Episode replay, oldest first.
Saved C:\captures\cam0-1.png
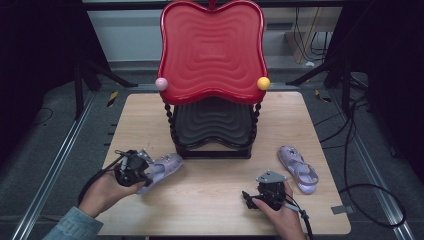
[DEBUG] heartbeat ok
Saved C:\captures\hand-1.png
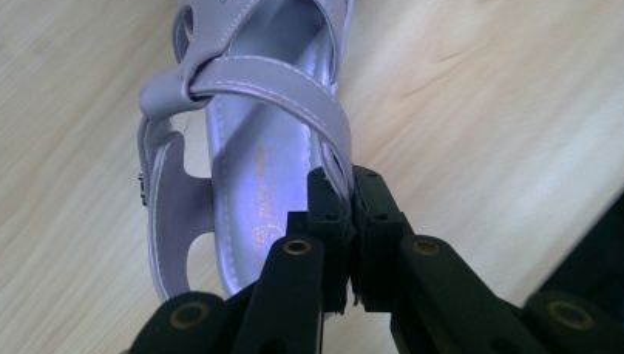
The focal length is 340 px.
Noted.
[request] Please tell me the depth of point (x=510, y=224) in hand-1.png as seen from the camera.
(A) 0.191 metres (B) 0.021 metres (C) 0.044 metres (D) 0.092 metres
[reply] A
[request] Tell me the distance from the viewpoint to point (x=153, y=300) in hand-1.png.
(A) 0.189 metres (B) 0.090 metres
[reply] A
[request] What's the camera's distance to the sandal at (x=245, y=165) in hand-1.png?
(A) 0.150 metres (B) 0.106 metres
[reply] A
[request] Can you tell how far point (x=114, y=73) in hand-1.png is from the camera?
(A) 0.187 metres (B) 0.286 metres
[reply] A
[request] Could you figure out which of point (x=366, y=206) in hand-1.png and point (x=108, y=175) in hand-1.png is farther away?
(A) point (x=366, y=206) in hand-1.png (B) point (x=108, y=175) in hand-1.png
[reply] B
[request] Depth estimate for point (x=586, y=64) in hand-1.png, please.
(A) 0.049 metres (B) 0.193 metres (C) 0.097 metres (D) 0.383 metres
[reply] B
